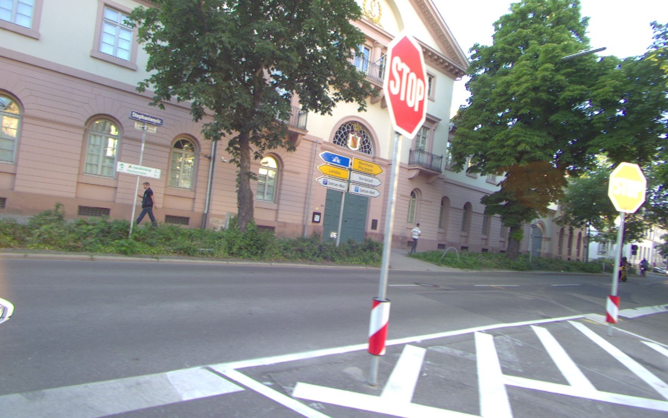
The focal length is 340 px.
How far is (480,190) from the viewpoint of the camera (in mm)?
29211

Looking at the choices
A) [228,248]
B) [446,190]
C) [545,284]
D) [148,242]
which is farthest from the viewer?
[446,190]

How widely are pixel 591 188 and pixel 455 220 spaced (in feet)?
41.2

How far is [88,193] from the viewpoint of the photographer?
1368 cm

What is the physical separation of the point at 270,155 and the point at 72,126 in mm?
8047

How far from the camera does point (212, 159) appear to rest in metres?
16.0

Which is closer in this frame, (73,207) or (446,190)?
(73,207)

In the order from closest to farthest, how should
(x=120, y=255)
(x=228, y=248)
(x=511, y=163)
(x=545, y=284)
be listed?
(x=120, y=255) → (x=228, y=248) → (x=545, y=284) → (x=511, y=163)

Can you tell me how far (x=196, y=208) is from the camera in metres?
15.9

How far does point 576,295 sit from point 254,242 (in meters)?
11.8

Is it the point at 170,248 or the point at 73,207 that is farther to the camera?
the point at 73,207

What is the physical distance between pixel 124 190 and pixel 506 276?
1769 cm

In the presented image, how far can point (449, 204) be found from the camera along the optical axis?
2707cm

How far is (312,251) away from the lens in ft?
41.6

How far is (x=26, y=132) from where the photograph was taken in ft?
40.4

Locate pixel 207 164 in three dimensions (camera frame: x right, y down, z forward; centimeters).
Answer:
(-600, -241, 1604)

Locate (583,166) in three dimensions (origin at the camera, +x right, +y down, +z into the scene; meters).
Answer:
(15.68, -3.14, 21.68)

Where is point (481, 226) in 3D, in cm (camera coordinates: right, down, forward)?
(1263, 65, 2969)

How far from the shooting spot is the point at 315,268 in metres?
11.7

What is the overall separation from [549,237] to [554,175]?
70.5ft

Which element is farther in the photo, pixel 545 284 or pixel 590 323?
pixel 545 284

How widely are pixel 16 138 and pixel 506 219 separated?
24.3m

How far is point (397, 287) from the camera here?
9.09 m
